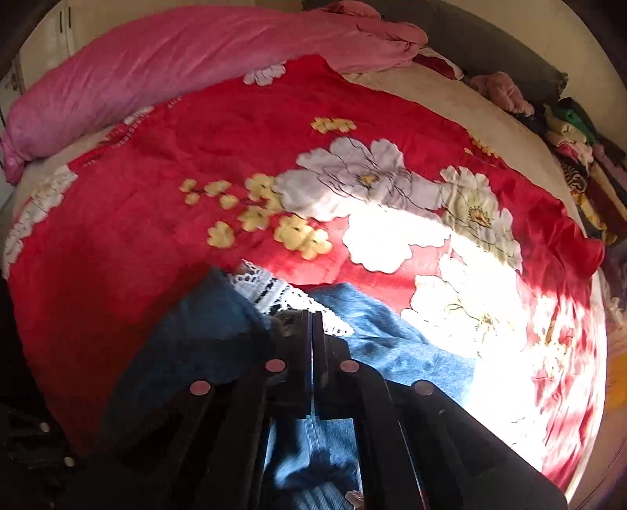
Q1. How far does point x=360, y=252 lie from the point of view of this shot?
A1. It's roughly 17.5 centimeters from the lens.

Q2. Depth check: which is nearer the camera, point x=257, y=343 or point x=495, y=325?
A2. Point x=257, y=343 is nearer.

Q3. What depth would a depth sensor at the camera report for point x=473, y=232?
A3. Roughly 21.2 centimeters from the viewpoint.

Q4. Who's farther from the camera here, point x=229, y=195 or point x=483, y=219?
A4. Point x=483, y=219 is further.

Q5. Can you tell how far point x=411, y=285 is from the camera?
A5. Depth: 16.5 centimeters.

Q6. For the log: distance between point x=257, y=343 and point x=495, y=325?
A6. 19.8 centimeters or so.

